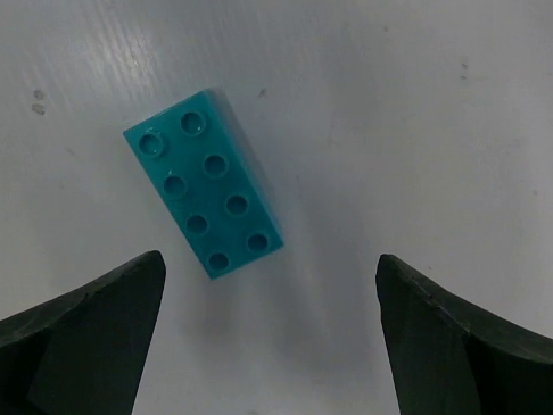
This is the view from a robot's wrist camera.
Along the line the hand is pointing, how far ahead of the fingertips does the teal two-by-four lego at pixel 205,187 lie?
Approx. 2.4cm.
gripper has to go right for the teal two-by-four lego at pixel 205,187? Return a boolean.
False
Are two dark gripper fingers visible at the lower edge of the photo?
Yes, two dark gripper fingers are visible, one on each side.
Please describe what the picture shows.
The picture shows a teal toy brick with eight round studs lying on a pale, slightly marked surface, with two dark gripper fingers at the lower corners.
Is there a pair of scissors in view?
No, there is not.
